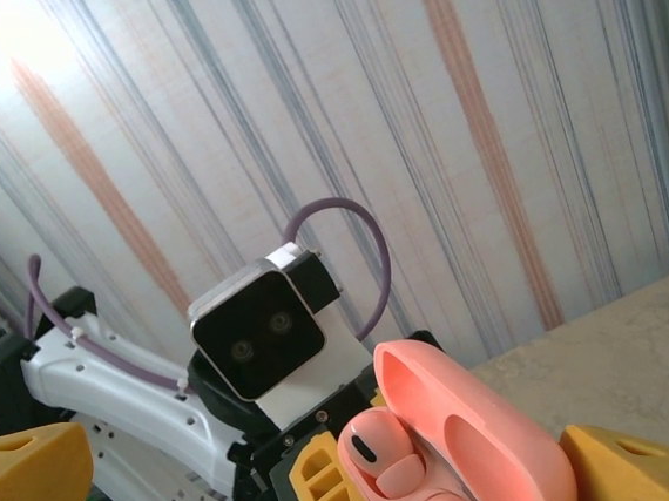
Along the gripper frame's vertical axis, how far is the salmon-pink charging case seen at x=486, y=452 from where the gripper points? Answer in mm. Roughly is fine. Say it as you would aloud.
up by five millimetres
Left or right of the claw is the salmon-pink charging case seen at x=486, y=452?
right
How far off is the earbud seen at x=379, y=446 from the hand's fingertips? Answer in mm. Roughly is fine. Say it as you would aloud.
eighteen millimetres
Camera distance of the salmon-pink charging case seen at x=486, y=452? Answer in mm. Roughly is fine. Say it as you would aloud.
eighty-eight millimetres
